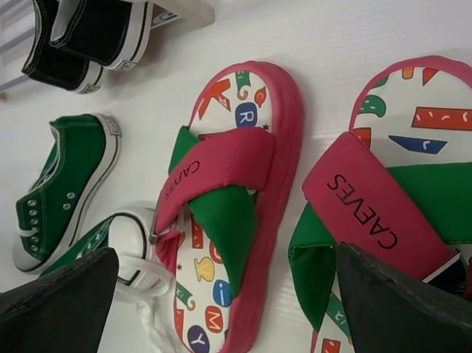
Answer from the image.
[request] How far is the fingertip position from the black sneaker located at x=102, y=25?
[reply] 28.1 centimeters
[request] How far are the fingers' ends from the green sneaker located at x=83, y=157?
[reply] 32.6 centimeters
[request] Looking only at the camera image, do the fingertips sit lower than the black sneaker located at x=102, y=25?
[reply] yes
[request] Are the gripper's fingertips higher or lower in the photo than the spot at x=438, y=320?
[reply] higher
